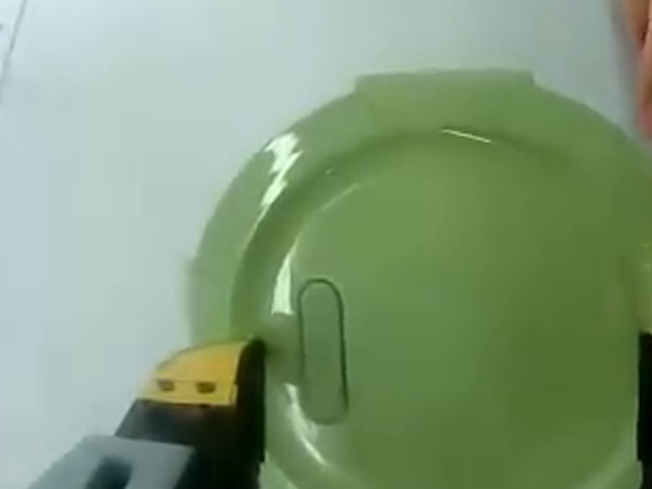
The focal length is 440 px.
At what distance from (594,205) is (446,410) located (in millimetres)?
72

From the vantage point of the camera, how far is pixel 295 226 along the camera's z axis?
129 millimetres

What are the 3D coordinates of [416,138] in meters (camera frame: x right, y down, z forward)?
(0.025, -0.029, 0.118)

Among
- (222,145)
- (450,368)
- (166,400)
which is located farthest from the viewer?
(222,145)

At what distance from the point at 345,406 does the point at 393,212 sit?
6.0 cm

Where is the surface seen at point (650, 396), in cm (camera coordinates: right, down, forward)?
(7.0, 3.9, 7.7)

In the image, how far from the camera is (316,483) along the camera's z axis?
128mm

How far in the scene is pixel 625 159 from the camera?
10.0 cm

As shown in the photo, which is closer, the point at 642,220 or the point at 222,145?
the point at 642,220

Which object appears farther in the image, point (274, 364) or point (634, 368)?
point (274, 364)

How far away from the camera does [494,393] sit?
4.47 inches

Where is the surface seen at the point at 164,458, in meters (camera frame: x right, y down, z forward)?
(-0.034, 0.042, 0.075)

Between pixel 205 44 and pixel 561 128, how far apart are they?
19.8 cm

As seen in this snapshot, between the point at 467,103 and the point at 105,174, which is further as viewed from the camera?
the point at 105,174

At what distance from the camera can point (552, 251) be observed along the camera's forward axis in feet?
0.358

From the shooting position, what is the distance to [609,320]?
10.4 cm

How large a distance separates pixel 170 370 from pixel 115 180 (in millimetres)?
168

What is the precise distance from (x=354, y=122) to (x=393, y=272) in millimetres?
44

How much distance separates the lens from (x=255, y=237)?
0.130 m

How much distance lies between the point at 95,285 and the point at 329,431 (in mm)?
185

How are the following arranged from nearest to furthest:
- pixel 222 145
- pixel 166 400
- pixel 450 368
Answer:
pixel 166 400 < pixel 450 368 < pixel 222 145

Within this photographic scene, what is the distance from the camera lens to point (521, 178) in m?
0.111

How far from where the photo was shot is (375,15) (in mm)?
198
